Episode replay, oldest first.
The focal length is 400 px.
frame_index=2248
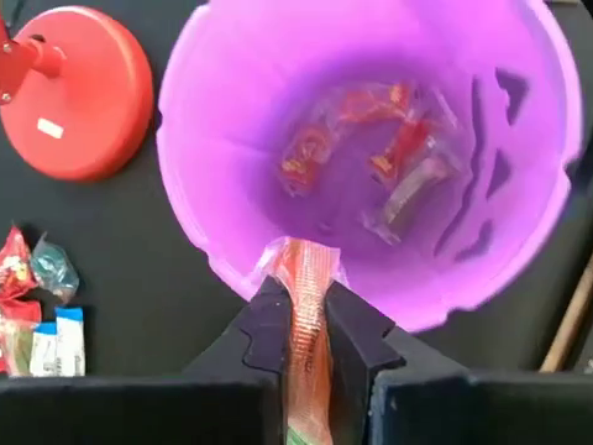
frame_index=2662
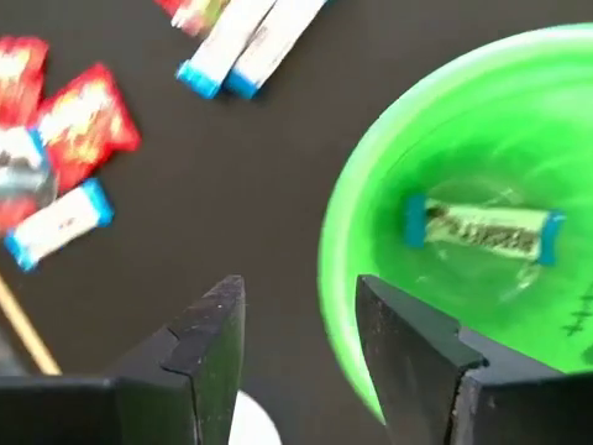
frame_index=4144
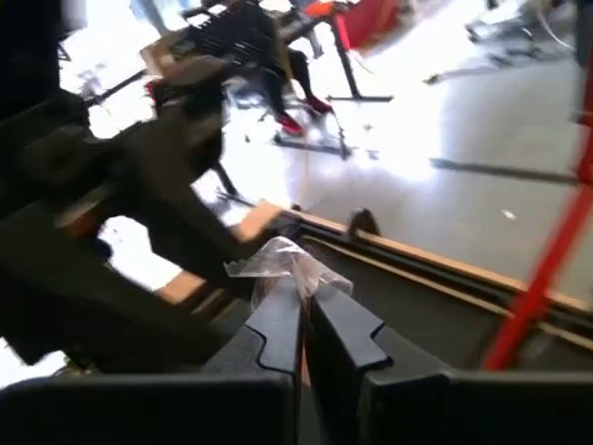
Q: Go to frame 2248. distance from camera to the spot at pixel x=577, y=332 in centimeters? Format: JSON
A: {"value_cm": 27.6}
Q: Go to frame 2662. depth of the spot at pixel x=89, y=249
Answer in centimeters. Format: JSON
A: {"value_cm": 32.7}
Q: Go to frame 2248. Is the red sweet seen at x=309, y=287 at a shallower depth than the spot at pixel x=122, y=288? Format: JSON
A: {"value": true}
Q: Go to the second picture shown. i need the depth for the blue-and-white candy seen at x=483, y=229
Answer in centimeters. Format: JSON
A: {"value_cm": 25.8}
